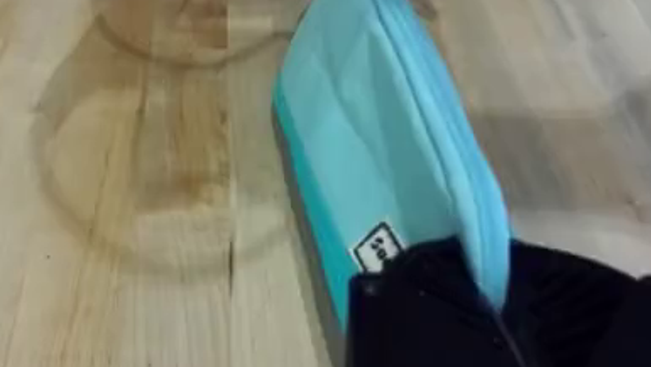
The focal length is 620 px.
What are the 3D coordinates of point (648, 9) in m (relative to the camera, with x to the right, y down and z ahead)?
(0.227, -0.122, 0.432)

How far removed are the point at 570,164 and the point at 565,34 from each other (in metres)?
0.116

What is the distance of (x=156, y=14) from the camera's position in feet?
1.301

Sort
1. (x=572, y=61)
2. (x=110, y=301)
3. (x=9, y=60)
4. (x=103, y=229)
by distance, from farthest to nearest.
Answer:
(x=572, y=61) → (x=9, y=60) → (x=103, y=229) → (x=110, y=301)

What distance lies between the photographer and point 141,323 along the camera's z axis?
26.8cm

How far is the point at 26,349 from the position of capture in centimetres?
25.8

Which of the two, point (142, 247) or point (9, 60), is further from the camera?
point (9, 60)

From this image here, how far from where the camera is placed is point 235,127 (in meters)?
0.341

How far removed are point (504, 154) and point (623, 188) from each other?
6.5 centimetres

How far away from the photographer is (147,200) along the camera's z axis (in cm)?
30.8

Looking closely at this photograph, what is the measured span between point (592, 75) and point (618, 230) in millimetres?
119

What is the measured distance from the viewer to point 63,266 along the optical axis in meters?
0.283

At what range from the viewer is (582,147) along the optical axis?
0.347m

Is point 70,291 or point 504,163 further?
point 504,163

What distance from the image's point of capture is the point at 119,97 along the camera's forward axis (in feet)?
1.151

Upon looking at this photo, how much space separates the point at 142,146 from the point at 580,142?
0.243m

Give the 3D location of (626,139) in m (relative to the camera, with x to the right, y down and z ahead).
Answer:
(0.173, -0.025, 0.353)

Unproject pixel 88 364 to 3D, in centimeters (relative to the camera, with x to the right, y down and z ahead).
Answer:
(-9.8, 7.5, 25.6)

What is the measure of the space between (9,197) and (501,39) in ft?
0.996

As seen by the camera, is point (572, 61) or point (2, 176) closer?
point (2, 176)

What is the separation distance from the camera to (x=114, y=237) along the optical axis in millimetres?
294

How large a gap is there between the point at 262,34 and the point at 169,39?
5.7 centimetres

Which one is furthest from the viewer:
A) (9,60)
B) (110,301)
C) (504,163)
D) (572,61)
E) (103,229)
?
(572,61)
